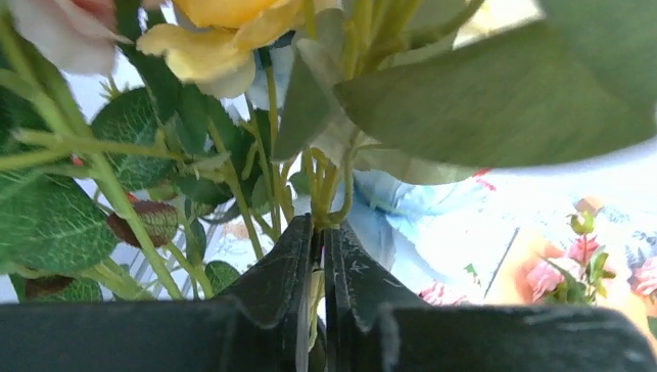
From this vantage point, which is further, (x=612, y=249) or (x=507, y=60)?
(x=612, y=249)

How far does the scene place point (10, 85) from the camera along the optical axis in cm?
9.8

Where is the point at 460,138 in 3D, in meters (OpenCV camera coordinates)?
(0.025, -0.009, 0.083)

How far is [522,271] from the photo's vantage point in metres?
0.563

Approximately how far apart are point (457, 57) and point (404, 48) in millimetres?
22

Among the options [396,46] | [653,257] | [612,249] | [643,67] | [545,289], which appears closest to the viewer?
[643,67]

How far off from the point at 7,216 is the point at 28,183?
0.033 feet

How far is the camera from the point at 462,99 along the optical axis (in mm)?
82

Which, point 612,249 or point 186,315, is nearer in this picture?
point 186,315

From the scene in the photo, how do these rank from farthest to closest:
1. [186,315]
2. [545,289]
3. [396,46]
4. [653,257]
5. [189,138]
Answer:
[653,257], [545,289], [189,138], [396,46], [186,315]

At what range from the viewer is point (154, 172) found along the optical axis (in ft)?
0.469

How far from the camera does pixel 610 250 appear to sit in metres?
0.615

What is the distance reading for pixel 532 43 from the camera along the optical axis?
7.6 cm

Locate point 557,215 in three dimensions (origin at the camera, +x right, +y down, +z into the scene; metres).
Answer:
(0.339, 0.043, 0.648)

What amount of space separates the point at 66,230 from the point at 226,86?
2.73 inches

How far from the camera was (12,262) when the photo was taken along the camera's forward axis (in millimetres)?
126

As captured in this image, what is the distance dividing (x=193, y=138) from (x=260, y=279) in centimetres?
6.5

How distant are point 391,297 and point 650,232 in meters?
0.743

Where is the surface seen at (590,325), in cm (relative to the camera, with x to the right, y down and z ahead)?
(1.9, 1.0, 3.2)

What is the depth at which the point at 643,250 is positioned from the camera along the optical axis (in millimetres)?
623

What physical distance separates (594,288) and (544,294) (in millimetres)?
66

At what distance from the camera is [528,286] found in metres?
0.548

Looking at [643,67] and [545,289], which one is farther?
[545,289]
